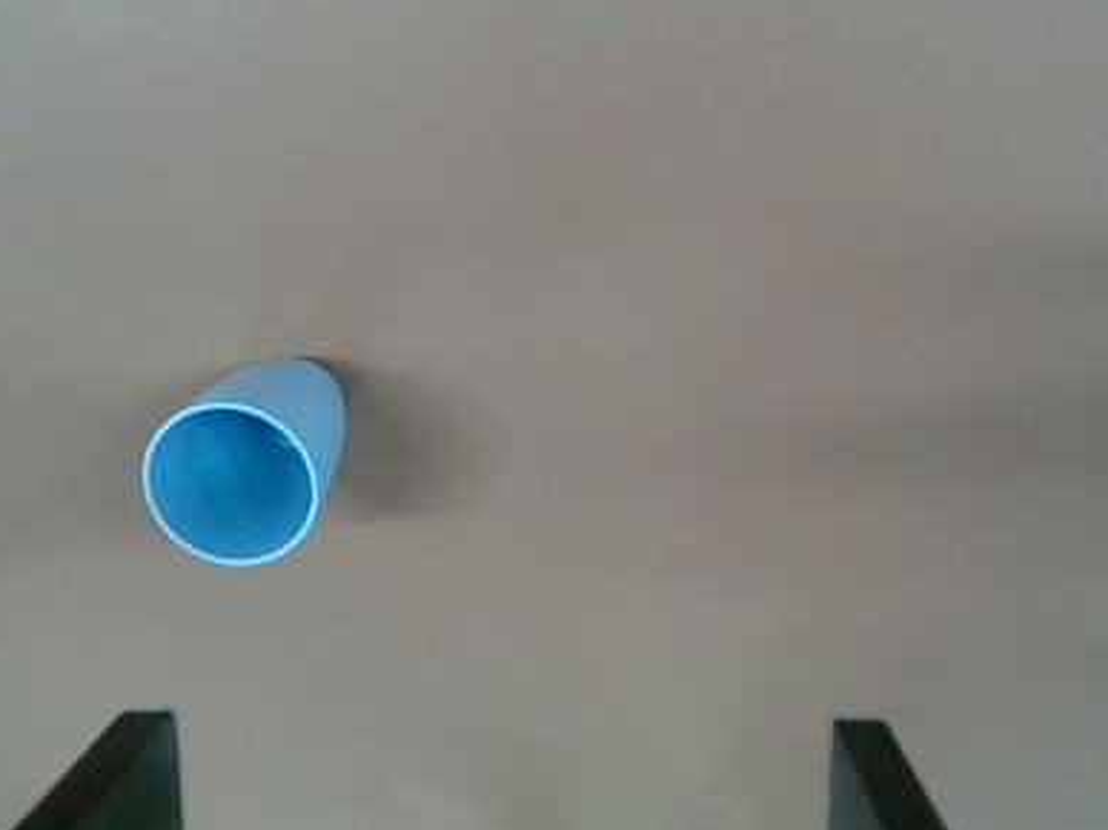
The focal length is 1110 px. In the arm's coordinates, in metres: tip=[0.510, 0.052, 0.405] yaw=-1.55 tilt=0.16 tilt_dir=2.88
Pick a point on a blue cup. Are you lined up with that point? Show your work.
Blue cup: at (241, 465)
Spot straight below the gripper: (593, 249)
Gap right in the picture ≈ -0.175 m
Gap up in the picture ≈ -0.102 m
Picture right, in the arm's axes = (cos(yaw), sin(yaw)) = (cos(-1.55), sin(-1.55)) = (0.021, -1.000)
Picture up, in the arm's axes = (-sin(yaw), cos(yaw)) = (1.000, 0.021)
Move = gap right × picture right + gap up × picture up = -0.175 × (0.021, -1.000) + (-0.102) × (1.000, 0.021) = (-0.106, 0.173) m
Goal = tip + move = (0.510, 0.052) + (-0.106, 0.173) = (0.404, 0.225) m
Length of the move = √((-0.106)² + 0.173²) = 0.203 m
Lined up (within 0.02 m)? 0.203 ≥ 0.02, so no
